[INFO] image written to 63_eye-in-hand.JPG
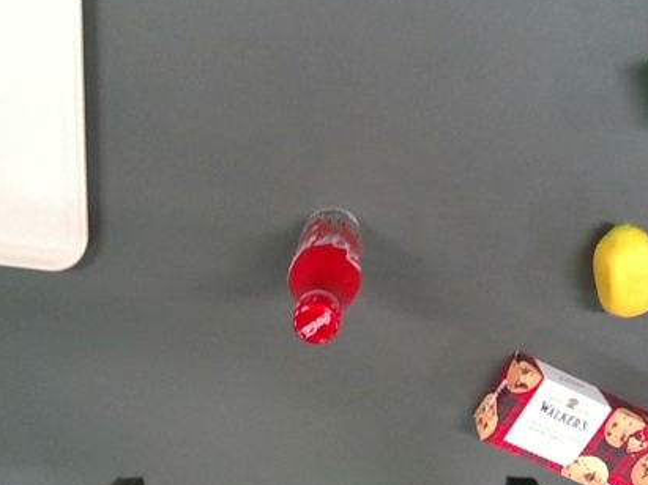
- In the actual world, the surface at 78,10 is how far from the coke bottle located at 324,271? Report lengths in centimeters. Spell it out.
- Twenty-nine centimetres
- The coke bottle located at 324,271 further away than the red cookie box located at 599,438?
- No
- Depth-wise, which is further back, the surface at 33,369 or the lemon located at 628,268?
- The surface at 33,369
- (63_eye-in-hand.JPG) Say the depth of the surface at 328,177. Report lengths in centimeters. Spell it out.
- Fifty-two centimetres
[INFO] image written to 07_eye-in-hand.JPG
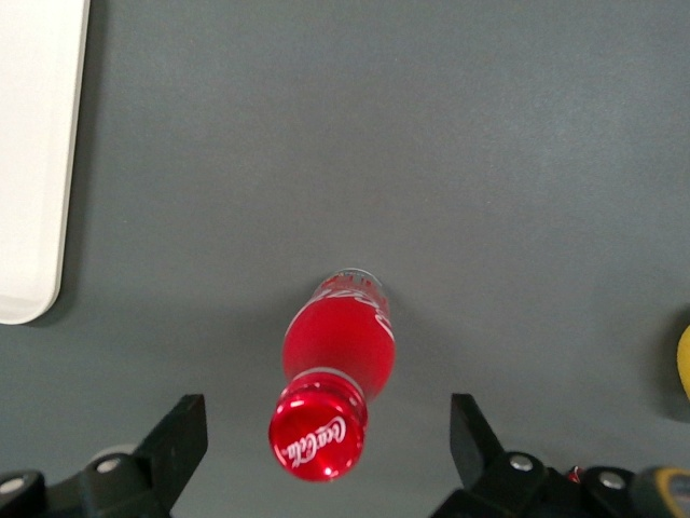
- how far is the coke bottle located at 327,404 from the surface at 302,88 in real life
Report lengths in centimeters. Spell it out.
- Twenty-three centimetres
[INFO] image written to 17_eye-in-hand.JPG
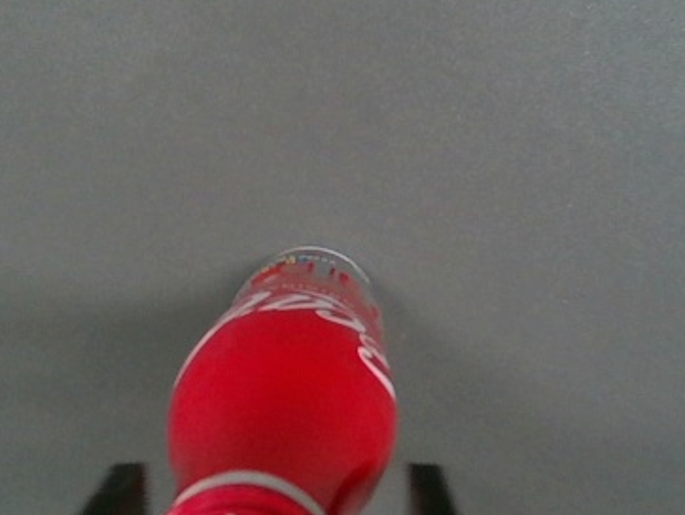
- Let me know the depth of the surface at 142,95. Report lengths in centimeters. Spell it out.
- Twenty-six centimetres
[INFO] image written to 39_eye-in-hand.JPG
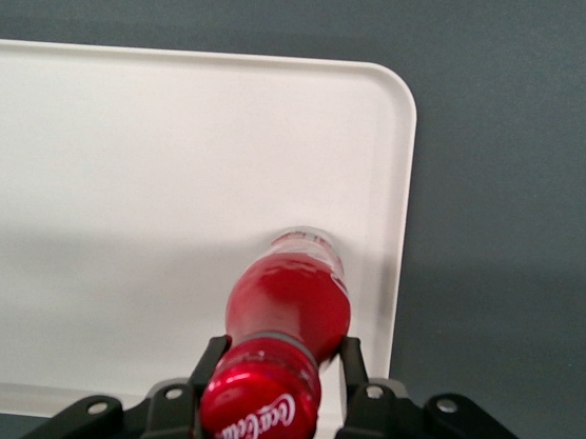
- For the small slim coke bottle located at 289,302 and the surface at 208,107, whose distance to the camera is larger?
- The surface at 208,107
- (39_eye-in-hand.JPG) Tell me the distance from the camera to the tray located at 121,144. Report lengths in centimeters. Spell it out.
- Twenty-eight centimetres
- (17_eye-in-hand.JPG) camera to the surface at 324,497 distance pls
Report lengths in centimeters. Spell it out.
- Twelve centimetres
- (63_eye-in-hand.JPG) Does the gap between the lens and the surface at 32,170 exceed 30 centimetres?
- Yes
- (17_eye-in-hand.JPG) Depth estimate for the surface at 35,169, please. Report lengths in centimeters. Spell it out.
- Twenty-six centimetres
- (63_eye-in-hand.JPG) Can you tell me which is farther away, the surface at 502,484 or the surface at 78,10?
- The surface at 502,484
